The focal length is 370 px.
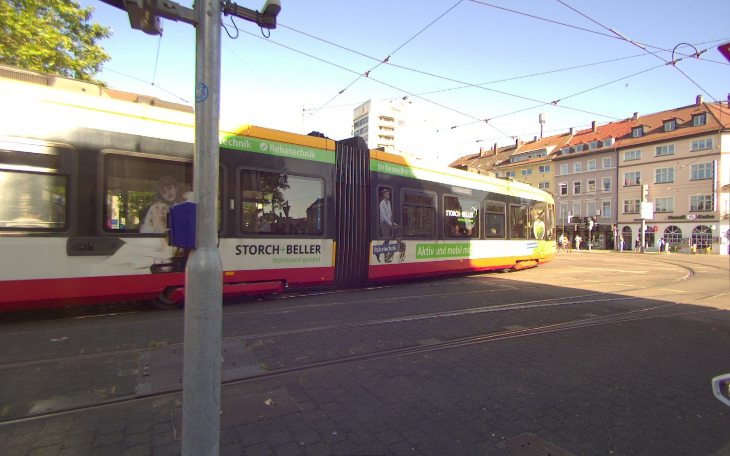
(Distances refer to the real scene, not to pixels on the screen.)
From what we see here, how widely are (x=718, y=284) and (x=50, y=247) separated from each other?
15547 millimetres

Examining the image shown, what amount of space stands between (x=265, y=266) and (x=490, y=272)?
8480 millimetres

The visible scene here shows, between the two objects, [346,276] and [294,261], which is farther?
[346,276]

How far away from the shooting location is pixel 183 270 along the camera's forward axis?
20.6ft

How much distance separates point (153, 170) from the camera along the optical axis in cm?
809

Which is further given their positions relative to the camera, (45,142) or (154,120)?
(154,120)

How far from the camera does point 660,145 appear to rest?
1981 inches

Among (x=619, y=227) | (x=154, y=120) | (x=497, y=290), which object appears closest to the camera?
(x=154, y=120)

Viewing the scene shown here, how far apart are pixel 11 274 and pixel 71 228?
0.87 metres

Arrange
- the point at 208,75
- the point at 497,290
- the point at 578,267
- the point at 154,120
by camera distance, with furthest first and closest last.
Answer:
the point at 578,267 → the point at 497,290 → the point at 154,120 → the point at 208,75

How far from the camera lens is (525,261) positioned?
1462 cm

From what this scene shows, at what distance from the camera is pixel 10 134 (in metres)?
5.11

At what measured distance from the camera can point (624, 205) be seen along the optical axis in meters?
54.2

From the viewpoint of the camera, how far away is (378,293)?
26.5ft

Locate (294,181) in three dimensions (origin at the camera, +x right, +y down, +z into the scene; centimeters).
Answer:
(-192, -124, 984)

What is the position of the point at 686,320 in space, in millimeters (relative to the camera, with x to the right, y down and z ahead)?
(5222, 1405, 6130)

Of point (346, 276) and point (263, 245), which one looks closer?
point (263, 245)

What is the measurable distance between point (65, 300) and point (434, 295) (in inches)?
248

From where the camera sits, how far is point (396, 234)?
9.24 meters

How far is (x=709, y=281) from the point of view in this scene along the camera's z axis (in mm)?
11356

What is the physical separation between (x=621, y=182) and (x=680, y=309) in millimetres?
56956

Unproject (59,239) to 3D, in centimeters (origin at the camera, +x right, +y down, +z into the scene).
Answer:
(-436, 12, 529)

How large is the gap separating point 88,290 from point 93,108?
2599mm
